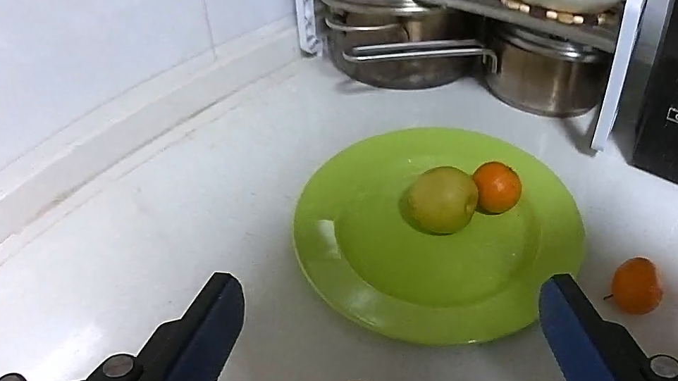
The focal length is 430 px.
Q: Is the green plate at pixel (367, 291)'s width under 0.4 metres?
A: Yes
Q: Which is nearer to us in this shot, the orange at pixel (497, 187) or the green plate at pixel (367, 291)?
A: The green plate is closer.
